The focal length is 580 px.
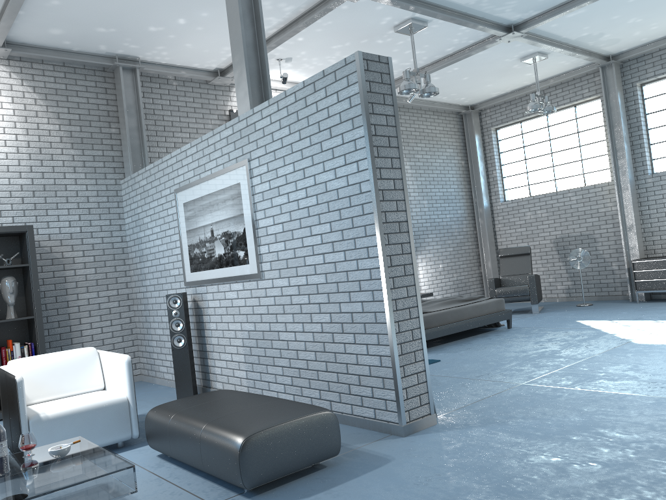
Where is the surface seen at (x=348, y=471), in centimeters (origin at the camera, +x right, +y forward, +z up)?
(9, 318, -122)

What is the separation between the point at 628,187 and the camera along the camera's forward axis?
925 cm

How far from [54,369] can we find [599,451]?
3.83 meters

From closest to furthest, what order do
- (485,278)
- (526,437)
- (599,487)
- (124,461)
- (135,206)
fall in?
(599,487), (124,461), (526,437), (135,206), (485,278)

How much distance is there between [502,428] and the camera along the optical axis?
11.8ft

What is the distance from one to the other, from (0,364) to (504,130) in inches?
375

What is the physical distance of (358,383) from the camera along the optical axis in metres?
3.98

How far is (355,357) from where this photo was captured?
3988mm

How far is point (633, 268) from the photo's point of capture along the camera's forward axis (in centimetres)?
906

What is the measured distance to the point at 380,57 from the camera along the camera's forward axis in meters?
3.88

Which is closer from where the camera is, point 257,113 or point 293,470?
point 293,470

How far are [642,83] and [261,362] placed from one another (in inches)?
318

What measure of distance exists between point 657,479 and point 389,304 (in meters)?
1.70

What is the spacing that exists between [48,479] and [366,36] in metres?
6.30

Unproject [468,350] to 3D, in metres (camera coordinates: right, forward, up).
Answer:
(1.54, 6.57, -1.14)

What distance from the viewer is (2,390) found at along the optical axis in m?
4.26

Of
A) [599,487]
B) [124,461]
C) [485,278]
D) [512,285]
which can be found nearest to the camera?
[599,487]

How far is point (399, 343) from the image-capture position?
12.2 ft

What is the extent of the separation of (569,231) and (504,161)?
2.02m

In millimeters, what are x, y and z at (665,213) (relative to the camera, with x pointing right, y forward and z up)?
(5269, 9136, 572)

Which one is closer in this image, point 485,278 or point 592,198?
point 592,198

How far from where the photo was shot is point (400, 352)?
3.73 m
